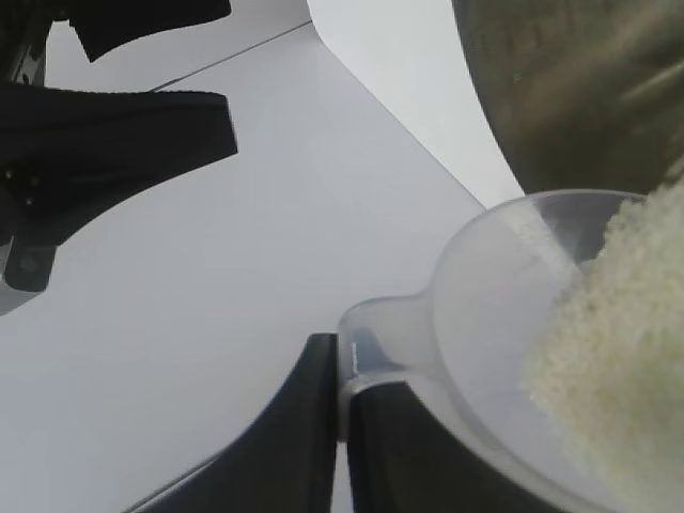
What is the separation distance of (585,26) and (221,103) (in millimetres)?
119

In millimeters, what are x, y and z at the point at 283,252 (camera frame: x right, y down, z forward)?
(-57, 9, 481)

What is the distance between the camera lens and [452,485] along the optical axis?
0.216 feet

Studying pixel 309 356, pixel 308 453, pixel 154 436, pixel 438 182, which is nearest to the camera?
pixel 308 453

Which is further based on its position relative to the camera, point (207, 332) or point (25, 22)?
point (207, 332)

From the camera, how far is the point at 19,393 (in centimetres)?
43.8

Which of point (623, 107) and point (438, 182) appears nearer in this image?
point (623, 107)

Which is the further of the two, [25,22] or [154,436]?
[154,436]

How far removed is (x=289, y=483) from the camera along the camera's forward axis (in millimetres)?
66

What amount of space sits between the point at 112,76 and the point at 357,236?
1.266ft

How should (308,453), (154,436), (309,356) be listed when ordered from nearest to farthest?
1. (308,453)
2. (309,356)
3. (154,436)

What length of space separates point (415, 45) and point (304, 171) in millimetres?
162

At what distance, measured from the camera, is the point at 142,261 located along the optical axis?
497 millimetres

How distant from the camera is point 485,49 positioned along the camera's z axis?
0.180 m

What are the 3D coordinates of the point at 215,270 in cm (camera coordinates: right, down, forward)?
(-11.6, 2.5, 47.9)

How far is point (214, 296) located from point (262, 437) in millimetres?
398

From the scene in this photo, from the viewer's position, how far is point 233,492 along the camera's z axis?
6.4 centimetres

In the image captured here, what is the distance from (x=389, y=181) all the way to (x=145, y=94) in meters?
0.369

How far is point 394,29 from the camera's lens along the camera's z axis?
0.457 meters

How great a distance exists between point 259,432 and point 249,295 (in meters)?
0.385

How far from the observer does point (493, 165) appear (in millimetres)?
425

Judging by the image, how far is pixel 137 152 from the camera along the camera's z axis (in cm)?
16.8

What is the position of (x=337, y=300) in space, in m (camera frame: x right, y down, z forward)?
(-0.009, 0.047, 0.444)
